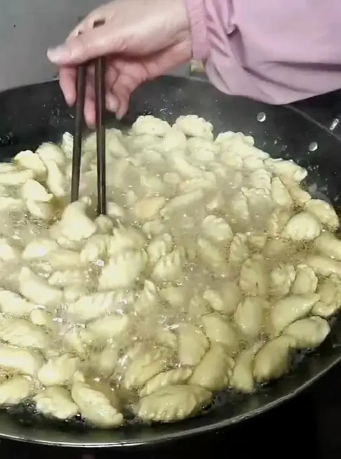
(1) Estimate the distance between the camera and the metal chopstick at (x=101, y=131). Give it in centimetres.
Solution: about 91.1 centimetres
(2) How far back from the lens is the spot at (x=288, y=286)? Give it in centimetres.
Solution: about 88.9 centimetres
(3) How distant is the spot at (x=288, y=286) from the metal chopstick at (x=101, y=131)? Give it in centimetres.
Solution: about 26.0 centimetres
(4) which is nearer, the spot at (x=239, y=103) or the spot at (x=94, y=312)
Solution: the spot at (x=94, y=312)
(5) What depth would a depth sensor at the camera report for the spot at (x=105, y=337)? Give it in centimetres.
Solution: about 83.6 centimetres
